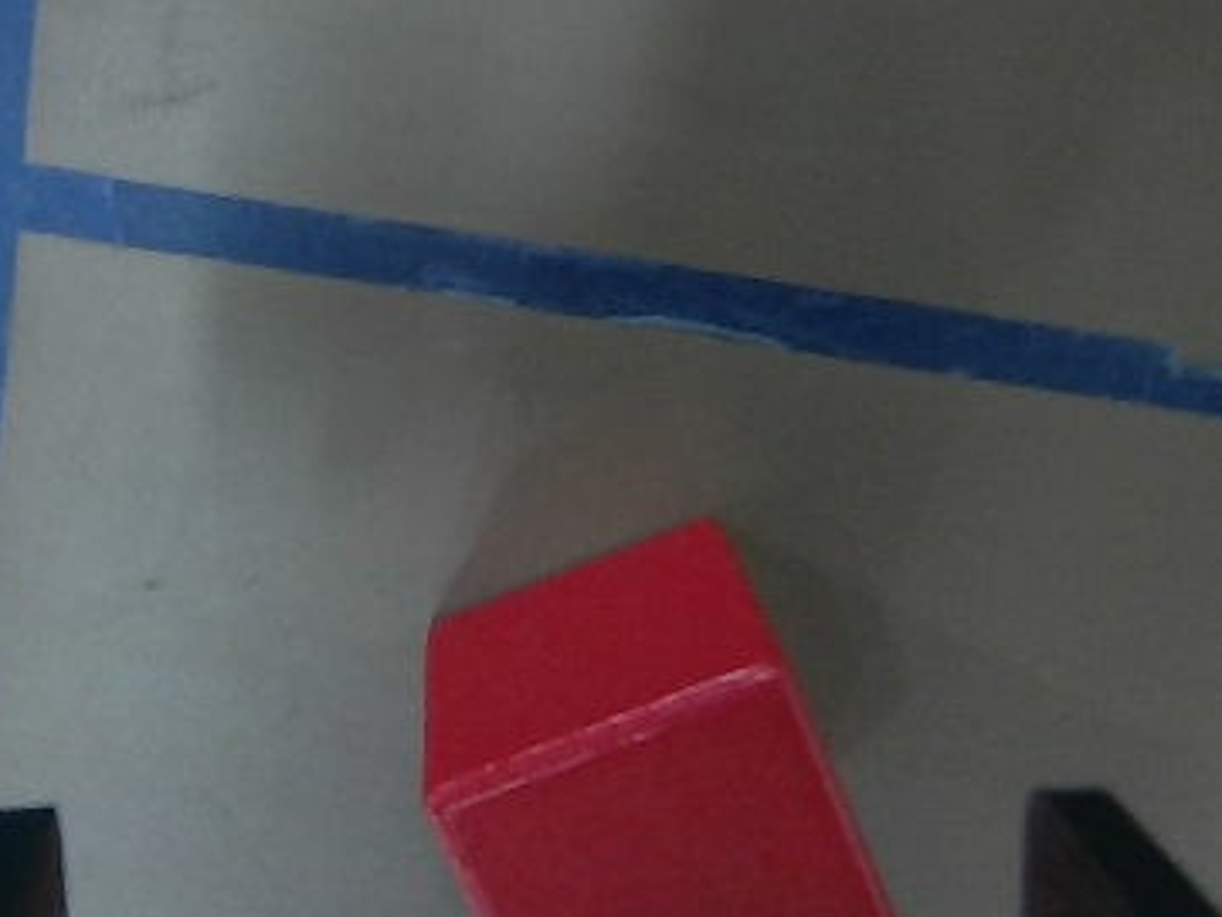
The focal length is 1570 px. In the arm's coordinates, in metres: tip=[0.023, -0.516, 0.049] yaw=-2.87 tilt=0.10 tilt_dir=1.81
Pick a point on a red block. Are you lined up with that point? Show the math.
Red block: at (629, 789)
Going straight down, the gripper lands at: (519, 735)
Offset right in the image ≈ 0.013 m
Offset up in the image ≈ -0.003 m
Image right, in the arm's axes = (cos(yaw), sin(yaw)) = (cos(-2.87), sin(-2.87)) = (-0.963, -0.268)
Image up, in the arm's axes = (-sin(yaw), cos(yaw)) = (0.268, -0.963)
Move = offset right × image right + offset up × image up = 0.013 × (-0.963, -0.268) + (-0.003) × (0.268, -0.963) = (-0.013, -0.001) m
New position = tip + move = (0.023, -0.516) + (-0.013, -0.001) = (0.010, -0.517) m
Length of the move = √((-0.013)² + (-0.001)²) = 0.013 m
Lined up (within 0.02 m)? 0.013 < 0.02, so yes
